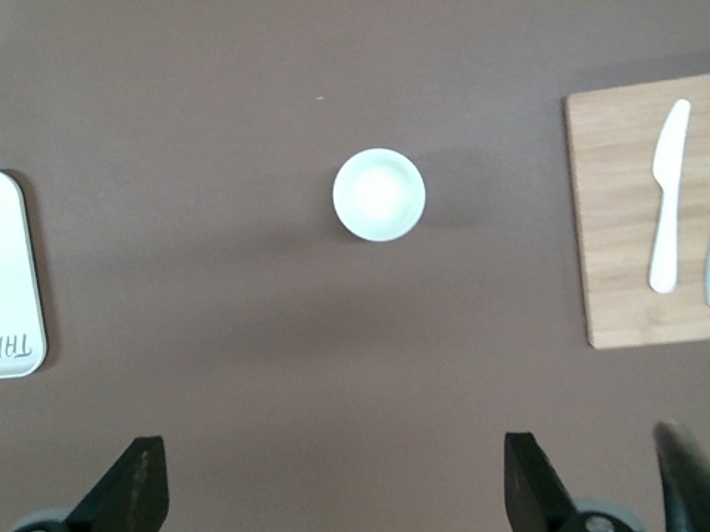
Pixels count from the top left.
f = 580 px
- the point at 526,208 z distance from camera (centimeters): 53.6
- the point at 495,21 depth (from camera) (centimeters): 51.6
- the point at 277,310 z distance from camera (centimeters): 58.3
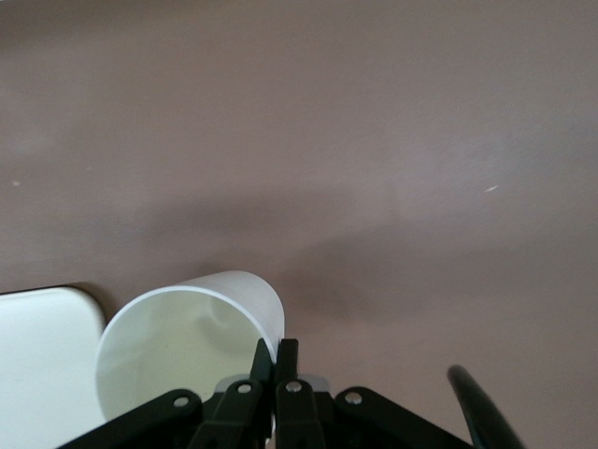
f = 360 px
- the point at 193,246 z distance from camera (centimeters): 29.2
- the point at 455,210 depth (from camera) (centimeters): 27.8
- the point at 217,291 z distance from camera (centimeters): 14.8
